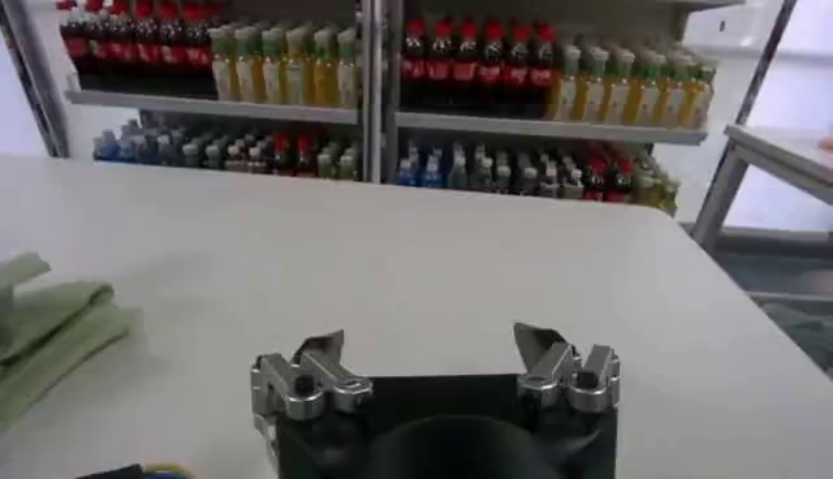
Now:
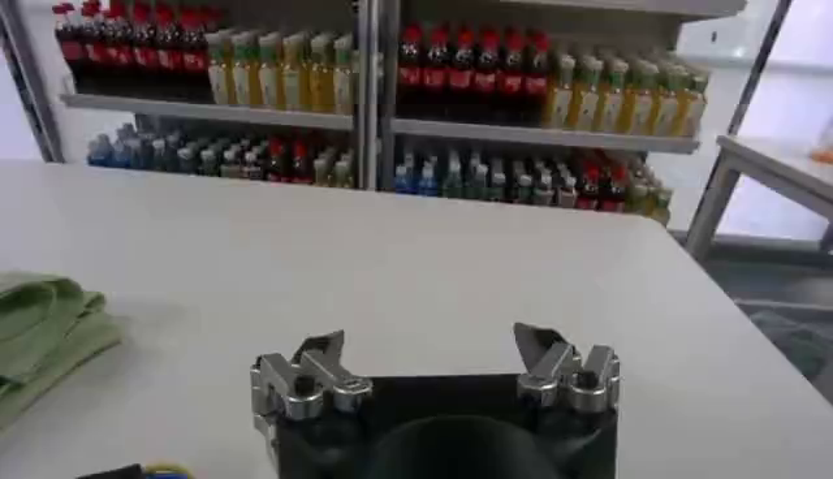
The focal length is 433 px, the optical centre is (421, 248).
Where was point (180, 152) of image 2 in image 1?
[185, 148]
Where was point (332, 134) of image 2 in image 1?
[336, 129]
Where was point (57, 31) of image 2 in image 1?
[62, 28]
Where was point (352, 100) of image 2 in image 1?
[356, 94]
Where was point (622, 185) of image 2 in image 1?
[628, 177]
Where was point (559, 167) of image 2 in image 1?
[564, 159]
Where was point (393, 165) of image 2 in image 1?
[398, 159]
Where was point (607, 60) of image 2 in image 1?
[613, 51]
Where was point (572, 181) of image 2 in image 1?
[577, 173]
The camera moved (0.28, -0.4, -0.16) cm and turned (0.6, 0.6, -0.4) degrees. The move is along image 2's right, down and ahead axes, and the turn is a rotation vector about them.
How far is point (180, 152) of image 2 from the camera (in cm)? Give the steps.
Same point in image 1: (185, 148)
Lens distortion: small
With the camera's turn undone = (185, 148) rotated by (-0.6, -0.6, 0.4) degrees = (180, 151)
Parallax in y = 151 − 152 = -1 px, too small to triangulate
Depth ≈ 134.9 cm
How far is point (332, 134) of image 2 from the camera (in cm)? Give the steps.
Same point in image 1: (336, 129)
Lens distortion: small
With the camera's turn undone = (336, 129) rotated by (-0.6, -0.6, 0.4) degrees = (332, 133)
Parallax in y = 133 − 134 = -1 px, too small to triangulate
Depth ≈ 149.3 cm
